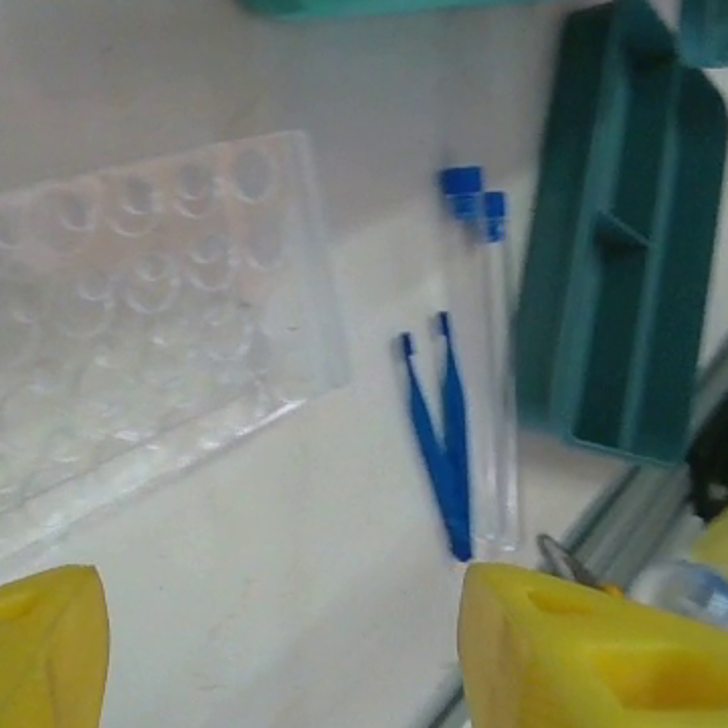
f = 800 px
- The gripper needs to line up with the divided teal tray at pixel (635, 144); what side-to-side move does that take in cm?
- 18.7cm to the right
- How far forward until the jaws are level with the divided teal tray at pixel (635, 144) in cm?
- 34.2cm
